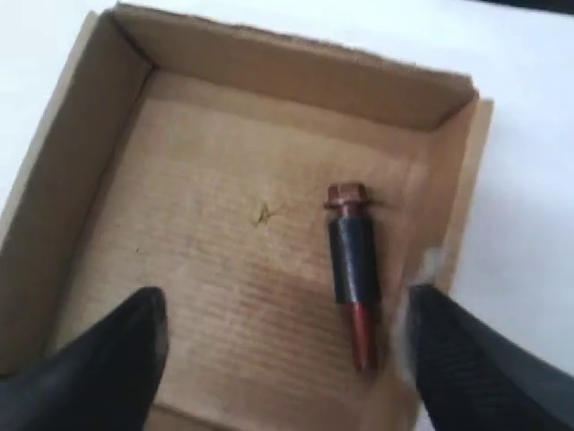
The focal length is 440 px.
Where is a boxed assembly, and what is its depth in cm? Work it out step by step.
Position in the image: (352, 262)
Endpoints: (346, 183), (367, 370)
Apparent size = sqrt((367 - 346)^2 + (370 - 183)^2) = 188 px
True size ≈ 7.2 cm
Distance = focal length * true size / apparent size = 440 * 7.2 / 188 = 16.9 cm
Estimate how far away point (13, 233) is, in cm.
15.8
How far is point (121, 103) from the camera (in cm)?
19.3
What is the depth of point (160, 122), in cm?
19.9
